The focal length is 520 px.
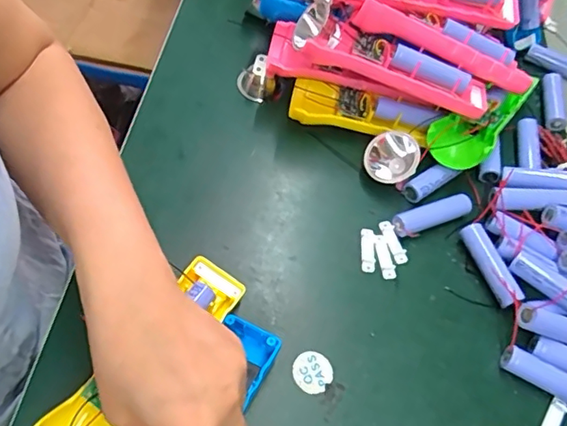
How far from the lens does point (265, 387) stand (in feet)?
1.13

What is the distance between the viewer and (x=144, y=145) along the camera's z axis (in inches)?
16.98

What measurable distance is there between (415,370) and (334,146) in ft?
0.65

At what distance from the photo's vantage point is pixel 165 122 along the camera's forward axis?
44.7cm

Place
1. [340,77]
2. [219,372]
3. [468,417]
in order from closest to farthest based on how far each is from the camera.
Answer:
1. [219,372]
2. [468,417]
3. [340,77]

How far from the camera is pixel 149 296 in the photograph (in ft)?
0.82

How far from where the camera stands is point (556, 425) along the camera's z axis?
35.6 centimetres

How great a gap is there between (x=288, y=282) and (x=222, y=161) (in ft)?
0.40

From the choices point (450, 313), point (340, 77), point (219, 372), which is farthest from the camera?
point (340, 77)

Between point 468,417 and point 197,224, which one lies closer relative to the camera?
point 468,417

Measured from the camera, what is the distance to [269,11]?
0.47 meters

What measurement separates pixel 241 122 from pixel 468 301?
24.1 cm

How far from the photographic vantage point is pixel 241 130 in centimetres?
45.9

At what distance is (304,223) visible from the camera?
41.5cm

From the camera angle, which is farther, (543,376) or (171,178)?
(171,178)

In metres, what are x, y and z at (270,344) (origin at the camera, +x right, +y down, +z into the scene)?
(-0.009, 0.085, 0.335)

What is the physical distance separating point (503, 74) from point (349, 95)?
0.12 meters

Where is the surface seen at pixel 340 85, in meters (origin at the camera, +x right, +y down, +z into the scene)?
(0.051, -0.113, 0.460)

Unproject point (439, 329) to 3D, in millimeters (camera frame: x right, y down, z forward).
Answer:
(113, 84, 382)

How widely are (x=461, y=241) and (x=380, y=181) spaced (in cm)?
8.0

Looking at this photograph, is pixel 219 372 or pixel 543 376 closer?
pixel 219 372

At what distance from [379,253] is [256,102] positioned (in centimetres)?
18.0

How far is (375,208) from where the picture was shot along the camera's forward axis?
43.1cm
